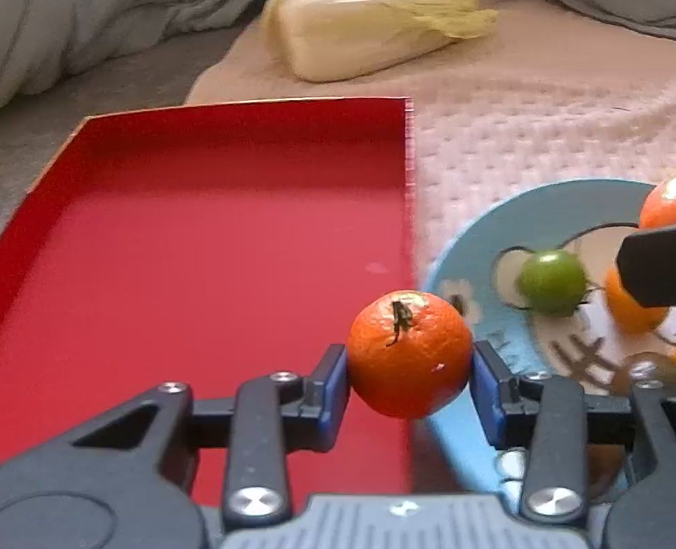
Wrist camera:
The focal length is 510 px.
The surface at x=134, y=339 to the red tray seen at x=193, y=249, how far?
approx 6.3 cm

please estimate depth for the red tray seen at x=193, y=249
It's about 27.9 cm away.

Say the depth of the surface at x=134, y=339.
Maybe 24.2 cm.

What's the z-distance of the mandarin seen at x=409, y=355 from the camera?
Around 13.6 cm.

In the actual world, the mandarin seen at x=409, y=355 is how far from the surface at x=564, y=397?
Somewhere around 5.2 cm.

